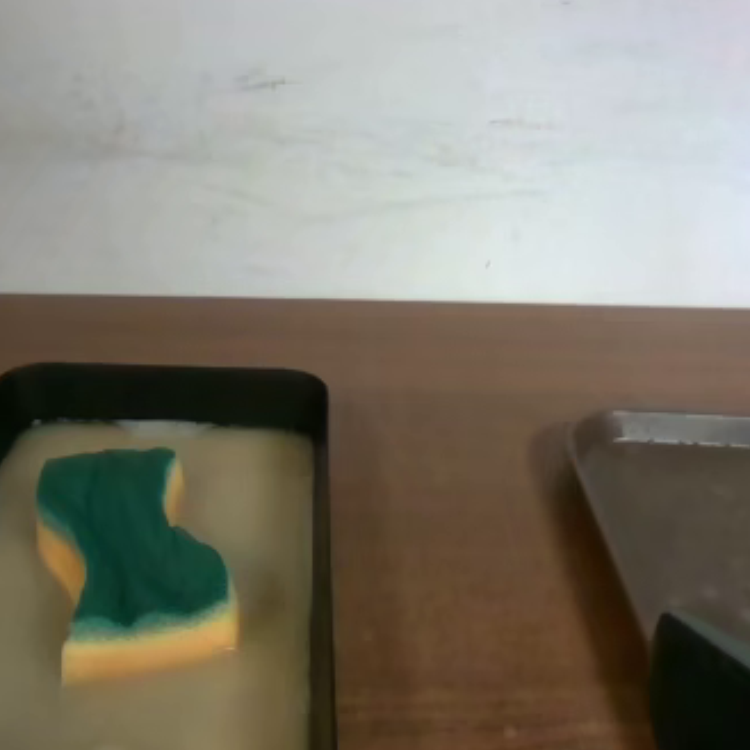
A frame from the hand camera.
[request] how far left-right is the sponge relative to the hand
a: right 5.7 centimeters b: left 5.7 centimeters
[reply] b
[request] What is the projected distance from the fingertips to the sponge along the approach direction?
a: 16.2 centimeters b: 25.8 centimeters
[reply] a
